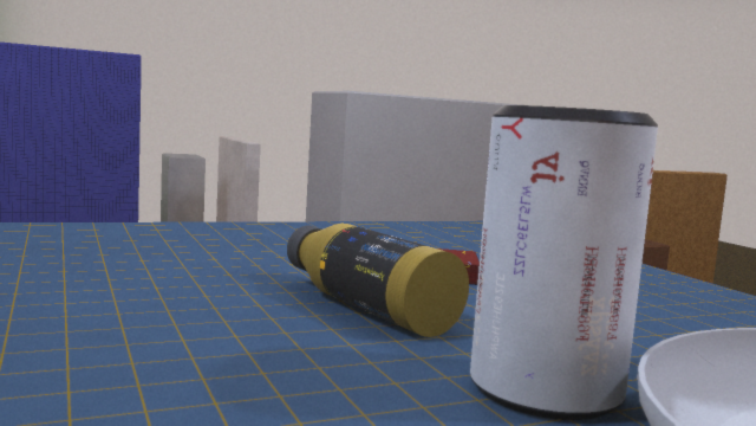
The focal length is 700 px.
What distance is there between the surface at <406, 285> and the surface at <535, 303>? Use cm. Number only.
9.7

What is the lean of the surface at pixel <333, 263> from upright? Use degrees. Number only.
12

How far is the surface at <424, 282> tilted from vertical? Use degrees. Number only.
0

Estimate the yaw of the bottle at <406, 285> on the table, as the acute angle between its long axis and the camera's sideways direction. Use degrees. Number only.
53

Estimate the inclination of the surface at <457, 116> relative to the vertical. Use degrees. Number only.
0

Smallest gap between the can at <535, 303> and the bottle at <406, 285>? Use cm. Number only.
4.7

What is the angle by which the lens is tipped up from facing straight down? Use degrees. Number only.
82

